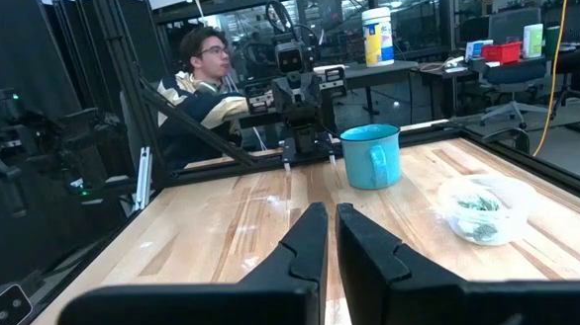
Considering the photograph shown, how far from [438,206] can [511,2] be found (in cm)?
358.3

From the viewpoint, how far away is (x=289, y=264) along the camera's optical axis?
2.53 inches

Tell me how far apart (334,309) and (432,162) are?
1.379ft

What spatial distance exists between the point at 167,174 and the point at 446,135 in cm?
68.3

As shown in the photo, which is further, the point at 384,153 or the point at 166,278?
the point at 384,153

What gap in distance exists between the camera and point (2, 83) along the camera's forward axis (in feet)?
4.807

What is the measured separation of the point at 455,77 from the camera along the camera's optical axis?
2242 mm

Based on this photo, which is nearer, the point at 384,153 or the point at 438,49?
the point at 384,153

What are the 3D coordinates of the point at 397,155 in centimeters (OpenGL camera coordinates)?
(19.2, 1.2, -56.2)

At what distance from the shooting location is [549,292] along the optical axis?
0.034 meters

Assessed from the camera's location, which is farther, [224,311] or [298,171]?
[298,171]

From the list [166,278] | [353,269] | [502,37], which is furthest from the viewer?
[502,37]

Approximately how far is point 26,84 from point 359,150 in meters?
1.756

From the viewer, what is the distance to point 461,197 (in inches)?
16.25

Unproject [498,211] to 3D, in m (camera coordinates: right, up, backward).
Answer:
(0.232, -0.055, -0.344)

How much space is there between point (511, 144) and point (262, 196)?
50.1 centimetres

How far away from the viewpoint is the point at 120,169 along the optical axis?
81.8cm

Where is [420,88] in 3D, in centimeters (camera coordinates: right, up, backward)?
(116.2, 66.1, -279.2)

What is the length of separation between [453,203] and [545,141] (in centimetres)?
289.6

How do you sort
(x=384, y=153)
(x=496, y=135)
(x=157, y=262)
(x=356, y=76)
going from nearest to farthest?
(x=157, y=262)
(x=384, y=153)
(x=496, y=135)
(x=356, y=76)

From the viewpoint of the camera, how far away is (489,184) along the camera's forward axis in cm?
41.4

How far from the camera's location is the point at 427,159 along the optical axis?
651 millimetres

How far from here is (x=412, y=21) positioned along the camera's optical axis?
3109mm
